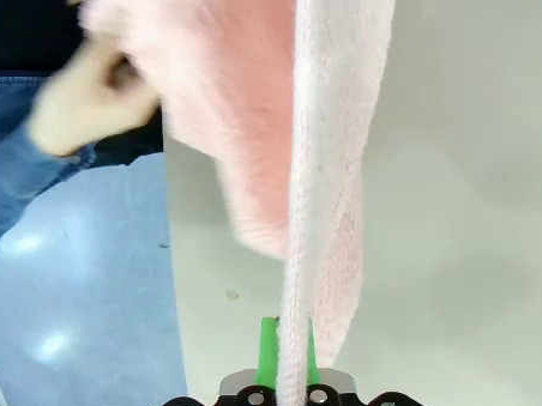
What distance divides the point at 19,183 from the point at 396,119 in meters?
0.395

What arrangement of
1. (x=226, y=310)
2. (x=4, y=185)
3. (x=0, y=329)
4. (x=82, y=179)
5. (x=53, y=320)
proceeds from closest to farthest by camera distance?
(x=4, y=185) < (x=226, y=310) < (x=82, y=179) < (x=53, y=320) < (x=0, y=329)

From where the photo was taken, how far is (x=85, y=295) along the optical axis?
2123 millimetres

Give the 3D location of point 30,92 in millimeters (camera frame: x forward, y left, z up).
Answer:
(381, 241, 112)

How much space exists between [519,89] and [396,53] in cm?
14.2

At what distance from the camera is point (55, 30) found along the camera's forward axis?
1.290 feet

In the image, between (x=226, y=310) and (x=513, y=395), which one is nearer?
(x=513, y=395)

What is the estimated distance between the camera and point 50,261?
2179 mm

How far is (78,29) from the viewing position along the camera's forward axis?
1.369 feet

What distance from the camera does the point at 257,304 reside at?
23.77 inches

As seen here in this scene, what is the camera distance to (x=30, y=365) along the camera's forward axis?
2.653 metres

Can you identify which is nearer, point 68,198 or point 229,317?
point 229,317

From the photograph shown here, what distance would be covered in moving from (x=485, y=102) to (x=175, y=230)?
44.9 centimetres

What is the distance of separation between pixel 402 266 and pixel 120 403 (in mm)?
2353

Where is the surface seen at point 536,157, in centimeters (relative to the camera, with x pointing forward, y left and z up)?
(41.4, -29.0, 5.4)

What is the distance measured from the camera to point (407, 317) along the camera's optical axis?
521mm

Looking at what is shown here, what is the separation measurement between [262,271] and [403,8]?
0.378 meters

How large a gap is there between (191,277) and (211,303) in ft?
0.164

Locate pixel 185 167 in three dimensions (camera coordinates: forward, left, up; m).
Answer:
(0.593, 0.119, 0.050)

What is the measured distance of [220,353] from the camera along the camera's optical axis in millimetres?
658

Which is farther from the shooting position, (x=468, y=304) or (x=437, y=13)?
(x=468, y=304)

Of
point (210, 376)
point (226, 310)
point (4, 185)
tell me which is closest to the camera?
point (4, 185)

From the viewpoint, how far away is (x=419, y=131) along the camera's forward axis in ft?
1.511
